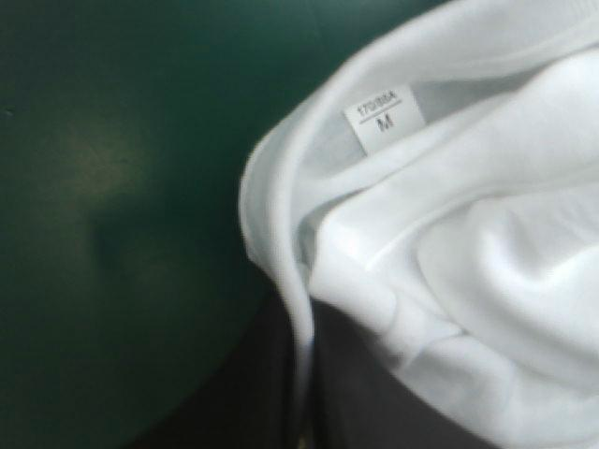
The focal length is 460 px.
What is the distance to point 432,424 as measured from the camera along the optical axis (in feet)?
0.21

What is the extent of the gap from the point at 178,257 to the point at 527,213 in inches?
3.18

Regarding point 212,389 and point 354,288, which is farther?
point 354,288

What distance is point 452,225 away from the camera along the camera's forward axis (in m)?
0.11

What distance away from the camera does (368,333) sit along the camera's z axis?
4.15 inches

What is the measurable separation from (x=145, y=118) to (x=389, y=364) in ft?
0.26

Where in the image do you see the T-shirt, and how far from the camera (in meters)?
(449, 234), 0.108 meters

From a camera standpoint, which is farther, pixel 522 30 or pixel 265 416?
pixel 522 30

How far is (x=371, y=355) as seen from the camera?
0.277ft

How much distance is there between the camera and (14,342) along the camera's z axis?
0.12 m

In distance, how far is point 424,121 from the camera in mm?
104

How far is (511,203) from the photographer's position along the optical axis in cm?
10.4

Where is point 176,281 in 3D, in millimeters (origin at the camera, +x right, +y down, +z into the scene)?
(-29, 20, 114)

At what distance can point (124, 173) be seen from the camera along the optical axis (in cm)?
10.5

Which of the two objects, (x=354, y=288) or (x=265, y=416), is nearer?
(x=265, y=416)

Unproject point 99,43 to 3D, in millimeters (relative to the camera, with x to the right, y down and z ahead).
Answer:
(-40, -33, 96)

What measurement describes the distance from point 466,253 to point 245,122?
58 millimetres
